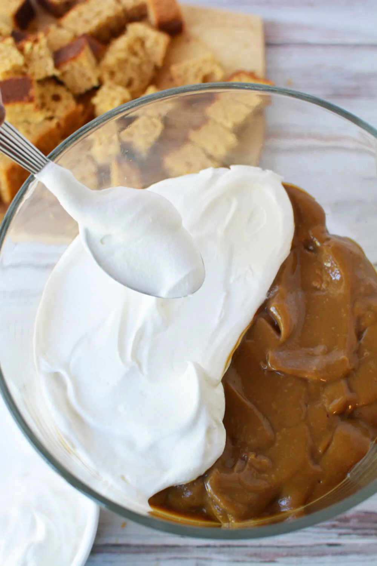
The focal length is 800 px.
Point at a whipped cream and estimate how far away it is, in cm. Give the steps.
Position in the image: (155, 343)
Endpoints: (88, 468), (257, 168)
Span in pixels = √((257 − 88)² + (468 − 168)²) = 344 px
True span ≈ 16.8 cm
Depth = focal length × true span / span in pixels = 800 × 16.8 / 344 = 39.1 cm
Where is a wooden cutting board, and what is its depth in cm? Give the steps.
Position in the image: (217, 41)
Endpoints: (169, 47), (263, 37)
Span in pixels = √((263 − 169)² + (47 − 37)²) = 95 px
True span ≈ 6.3 cm
Depth = focal length × true span / span in pixels = 800 × 6.3 / 95 = 53.1 cm
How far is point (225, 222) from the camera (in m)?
0.41
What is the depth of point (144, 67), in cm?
52.4
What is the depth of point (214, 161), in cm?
45.7
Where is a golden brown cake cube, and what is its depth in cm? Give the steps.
Position in the image: (127, 64)
Endpoints: (114, 39), (142, 92)
Span in pixels = √((142 − 114)² + (92 − 39)²) = 60 px
True span ≈ 3.9 cm
Depth = focal length × true span / span in pixels = 800 × 3.9 / 60 = 52.0 cm
